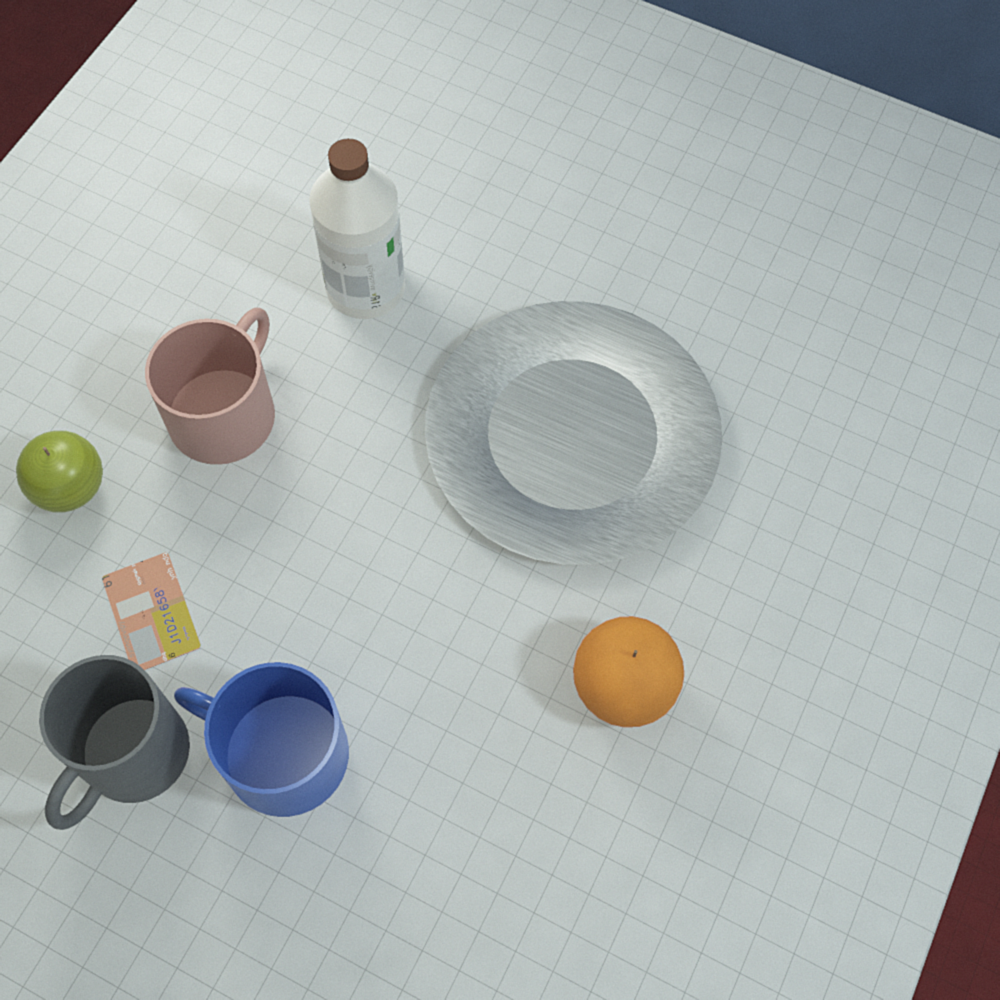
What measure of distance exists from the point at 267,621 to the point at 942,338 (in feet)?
2.027

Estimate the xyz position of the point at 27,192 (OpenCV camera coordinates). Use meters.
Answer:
(-0.424, -0.276, 1.172)

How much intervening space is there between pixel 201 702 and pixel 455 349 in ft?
1.206

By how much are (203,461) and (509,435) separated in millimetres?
250

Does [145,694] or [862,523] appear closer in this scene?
[145,694]

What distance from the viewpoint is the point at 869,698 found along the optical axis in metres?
0.990

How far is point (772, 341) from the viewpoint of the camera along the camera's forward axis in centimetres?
112.0

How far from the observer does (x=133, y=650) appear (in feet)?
3.264

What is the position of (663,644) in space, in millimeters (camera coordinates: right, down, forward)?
(117, 103, 933)

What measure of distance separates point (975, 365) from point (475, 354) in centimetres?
42.6

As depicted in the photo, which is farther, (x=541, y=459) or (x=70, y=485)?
(x=541, y=459)

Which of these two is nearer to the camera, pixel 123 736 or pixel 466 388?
pixel 123 736

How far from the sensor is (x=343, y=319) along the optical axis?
44.18 inches

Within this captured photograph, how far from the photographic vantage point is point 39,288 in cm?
113.0

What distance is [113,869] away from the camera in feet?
3.045

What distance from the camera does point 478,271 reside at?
1.145 m

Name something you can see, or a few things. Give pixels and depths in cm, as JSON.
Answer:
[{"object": "mug", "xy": [105, 730], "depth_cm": 96.6}]

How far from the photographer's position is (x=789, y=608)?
1.019 meters
